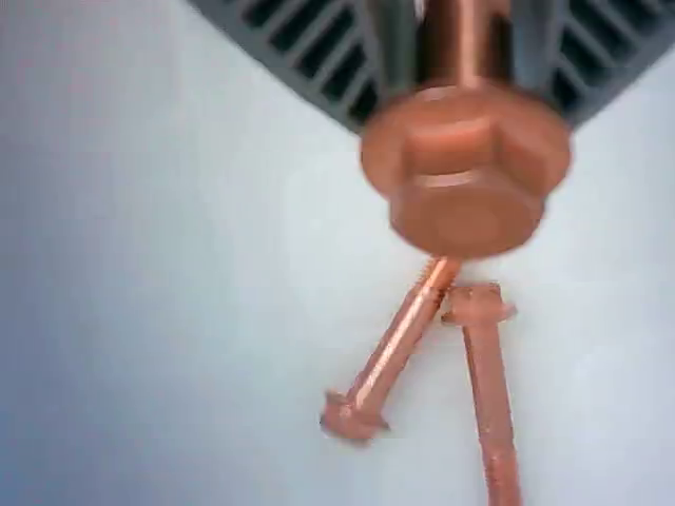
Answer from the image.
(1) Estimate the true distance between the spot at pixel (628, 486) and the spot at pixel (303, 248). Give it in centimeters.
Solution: It comes to 23.4 centimetres.
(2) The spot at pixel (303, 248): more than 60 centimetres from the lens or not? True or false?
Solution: False
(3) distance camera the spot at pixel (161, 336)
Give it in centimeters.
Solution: It's 31.1 centimetres away.
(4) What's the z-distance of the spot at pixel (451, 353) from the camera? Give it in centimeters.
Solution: It's about 29.1 centimetres away.
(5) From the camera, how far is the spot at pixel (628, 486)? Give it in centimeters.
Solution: 26.8 centimetres, roughly.
